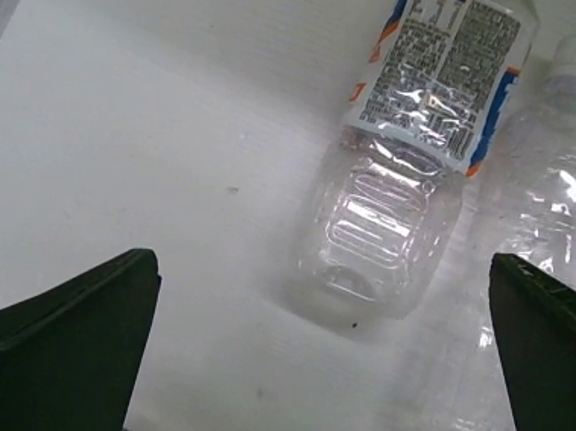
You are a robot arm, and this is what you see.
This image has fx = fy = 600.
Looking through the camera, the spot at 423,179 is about 24.6 cm away.
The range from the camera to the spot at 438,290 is 30.1 cm.
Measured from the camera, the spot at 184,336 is 31.6 cm away.
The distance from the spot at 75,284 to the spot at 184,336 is 20.1 cm.
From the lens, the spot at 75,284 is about 12.1 cm away.
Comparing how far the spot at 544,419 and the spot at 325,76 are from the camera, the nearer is the spot at 544,419.
